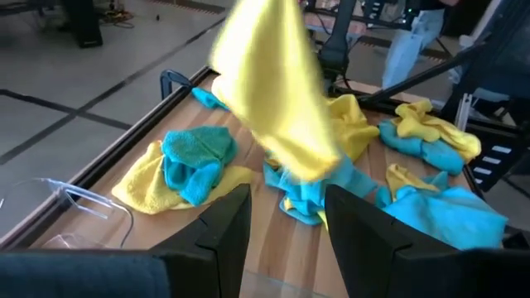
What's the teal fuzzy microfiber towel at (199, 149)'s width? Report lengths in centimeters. Roughly 11.7 cm
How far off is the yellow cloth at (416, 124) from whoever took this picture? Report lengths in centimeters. Roughly 63.5 cm
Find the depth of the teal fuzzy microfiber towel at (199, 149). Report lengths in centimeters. Roughly 46.4 cm
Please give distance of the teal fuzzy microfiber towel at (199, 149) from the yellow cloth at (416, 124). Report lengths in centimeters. Roughly 50.7 cm
